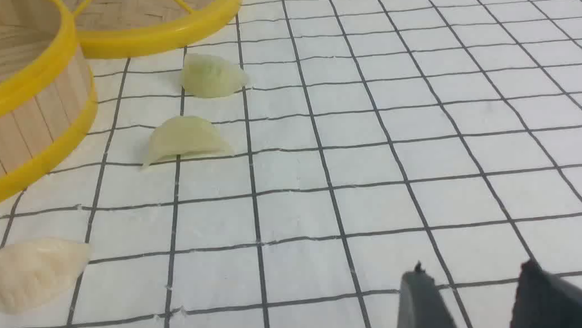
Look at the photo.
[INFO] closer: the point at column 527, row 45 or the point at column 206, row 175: point at column 206, row 175
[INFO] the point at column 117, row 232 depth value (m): 0.287
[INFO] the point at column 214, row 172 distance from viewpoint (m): 0.326
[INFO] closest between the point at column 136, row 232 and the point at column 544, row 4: point at column 136, row 232
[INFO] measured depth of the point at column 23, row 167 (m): 0.312
